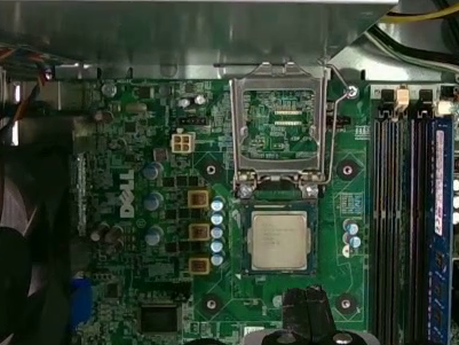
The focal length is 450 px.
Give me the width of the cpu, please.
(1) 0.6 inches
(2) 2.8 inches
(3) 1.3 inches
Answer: 3
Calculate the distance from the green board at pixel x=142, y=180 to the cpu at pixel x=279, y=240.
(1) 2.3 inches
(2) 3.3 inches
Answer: 2
